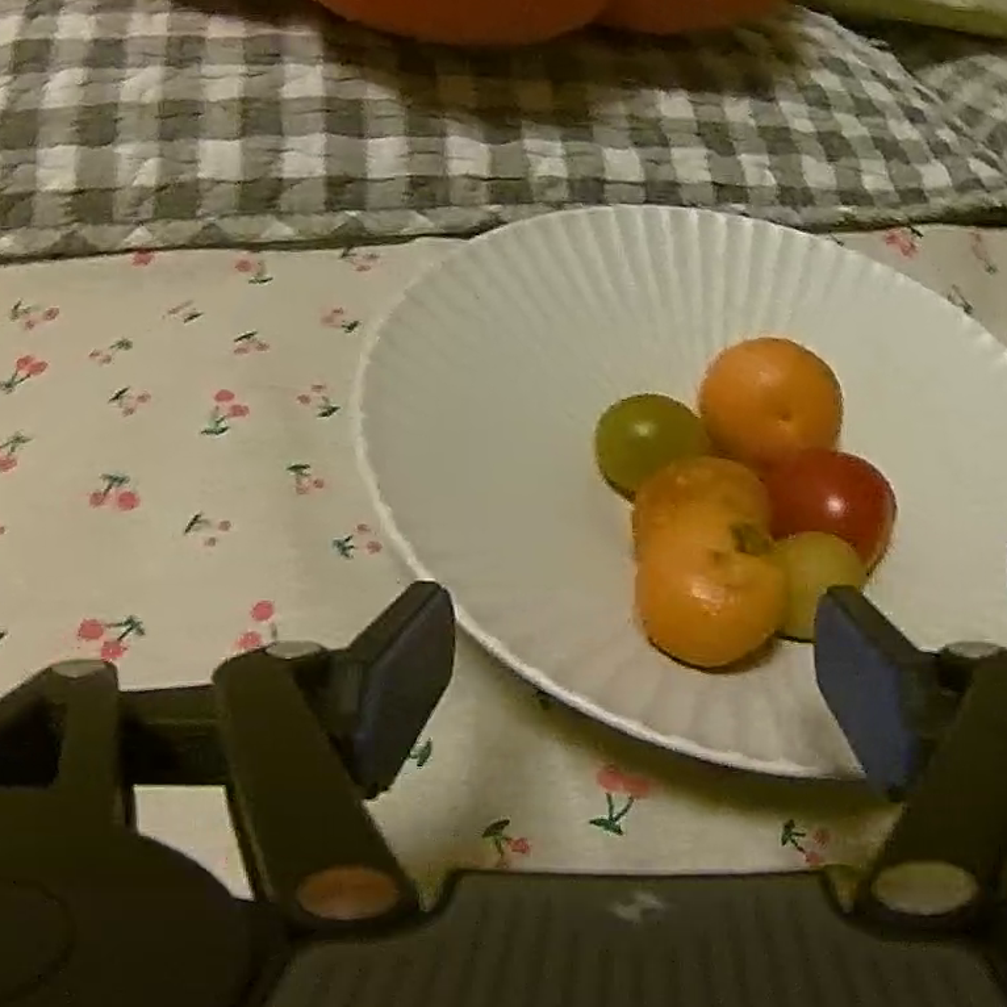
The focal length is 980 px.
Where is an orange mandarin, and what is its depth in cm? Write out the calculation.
Position in the image: (709, 594)
Edges: (641, 553), (779, 622)
Span in the image = sqrt((779 - 641)^2 + (622 - 553)^2) = 154 px
Real span: about 3.5 cm
Distance = focal length * real span / span in the image = 980 * 3.5 / 154 = 22.3 cm
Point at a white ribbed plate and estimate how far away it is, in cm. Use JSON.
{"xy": [515, 385], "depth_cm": 28.1}
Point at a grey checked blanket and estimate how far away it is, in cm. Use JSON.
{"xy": [121, 107], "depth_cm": 31.4}
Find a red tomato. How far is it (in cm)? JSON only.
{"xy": [832, 496], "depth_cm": 25.6}
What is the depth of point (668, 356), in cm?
31.6
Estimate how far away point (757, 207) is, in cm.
39.9
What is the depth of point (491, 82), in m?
0.382
